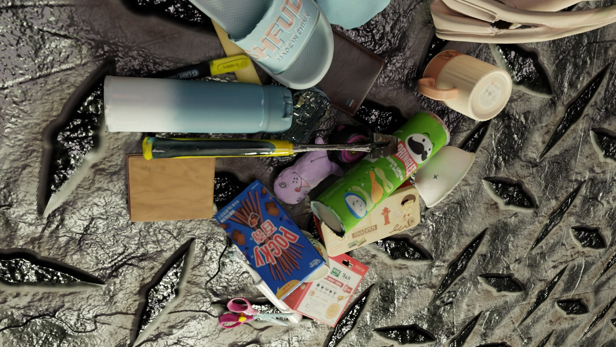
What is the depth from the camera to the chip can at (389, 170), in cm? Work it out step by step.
Opposite edges: (323, 222), (442, 120)
True size across the line of sight ≈ 23.7 cm
Apparent size = √((442 - 323)² + (222 - 120)²) = 157 px
Focal length ≈ 440 px
Distance = focal length × true size / apparent size = 440 × 23.7 / 157 = 66.4 cm
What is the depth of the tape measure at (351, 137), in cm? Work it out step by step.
Opposite edges: (328, 138), (369, 138)
True size across the line of sight ≈ 6.2 cm
Apparent size = 369 - 328 = 41 px
Distance = focal length × true size / apparent size = 440 × 6.2 / 41 = 66.5 cm
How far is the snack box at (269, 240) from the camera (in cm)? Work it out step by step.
Opposite edges: (235, 197), (304, 281)
True size across the line of sight ≈ 15.8 cm
Apparent size = √((304 - 235)² + (281 - 197)²) = 109 px
Distance = focal length × true size / apparent size = 440 × 15.8 / 109 = 63.8 cm
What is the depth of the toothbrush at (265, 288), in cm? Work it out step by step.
Opposite edges: (230, 251), (299, 321)
True size across the line of sight ≈ 16.9 cm
Apparent size = √((299 - 230)² + (321 - 251)²) = 98 px
Distance = focal length × true size / apparent size = 440 × 16.9 / 98 = 75.9 cm
